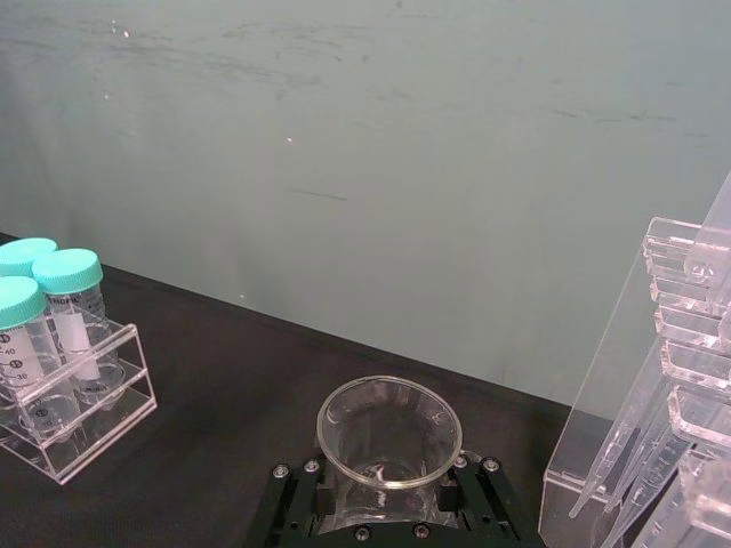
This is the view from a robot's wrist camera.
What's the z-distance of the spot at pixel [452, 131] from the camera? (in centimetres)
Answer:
64.4 cm
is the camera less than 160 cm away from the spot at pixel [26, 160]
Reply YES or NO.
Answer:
YES
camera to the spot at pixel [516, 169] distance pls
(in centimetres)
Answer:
63.6 cm
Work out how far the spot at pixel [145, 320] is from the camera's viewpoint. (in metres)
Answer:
0.418 m
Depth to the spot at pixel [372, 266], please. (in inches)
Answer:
32.3 in
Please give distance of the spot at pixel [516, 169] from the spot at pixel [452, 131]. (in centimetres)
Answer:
10.6 cm
